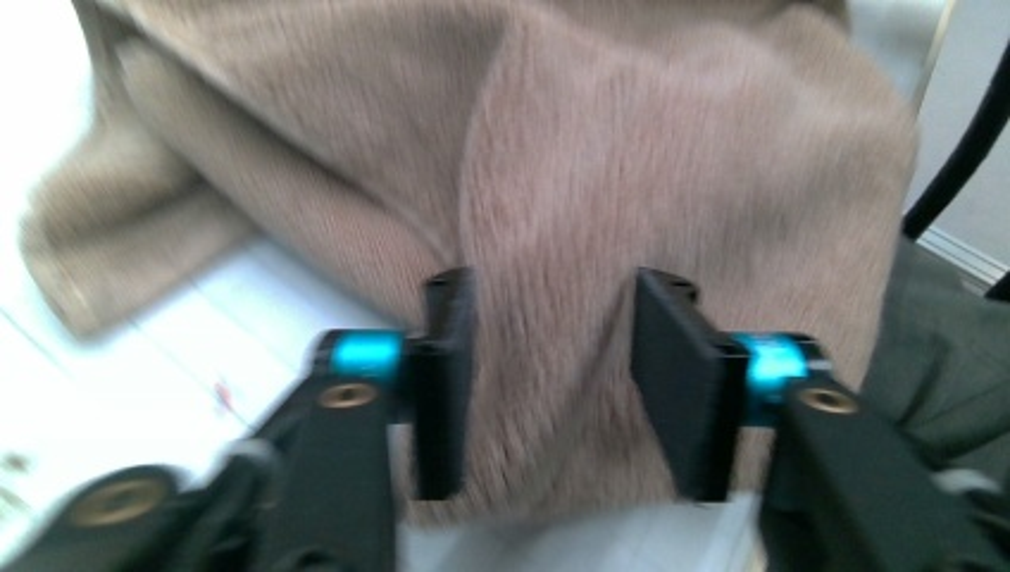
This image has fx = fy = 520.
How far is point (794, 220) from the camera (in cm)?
14.1
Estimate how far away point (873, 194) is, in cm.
14.8
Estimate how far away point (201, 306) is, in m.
0.162
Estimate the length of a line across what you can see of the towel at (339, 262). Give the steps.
True size ≈ 24.7 cm
Edge pixels: (29, 262), (889, 262)
Size in the image = 889 - 29 = 860 px
